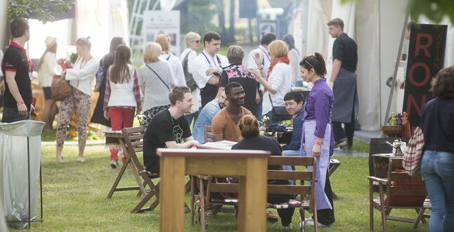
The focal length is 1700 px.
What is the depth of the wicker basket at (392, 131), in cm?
1918.7
